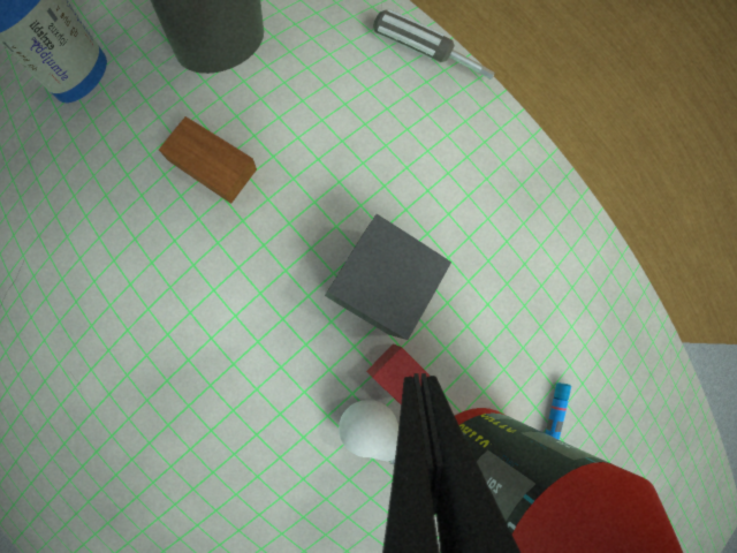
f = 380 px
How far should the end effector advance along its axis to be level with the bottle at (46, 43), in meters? Along the tool axis, the bottle at (46, 43) sits beyond the tool tip by 0.085 meters.
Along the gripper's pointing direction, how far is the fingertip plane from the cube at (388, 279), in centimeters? Along the gripper's pointing direction, the cube at (388, 279) lies ahead of the fingertips by 8.2 centimeters.
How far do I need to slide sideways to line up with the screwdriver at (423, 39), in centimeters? The lateral offset of the screwdriver at (423, 39) from the gripper fingertips is 1.9 centimeters to the right.
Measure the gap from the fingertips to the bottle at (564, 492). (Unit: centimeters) The bottle at (564, 492) lies roughly 6.9 centimeters from the fingertips.
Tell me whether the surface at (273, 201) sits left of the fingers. Yes.
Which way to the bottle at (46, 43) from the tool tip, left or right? To line up with the bottle at (46, 43), the gripper must shift left.
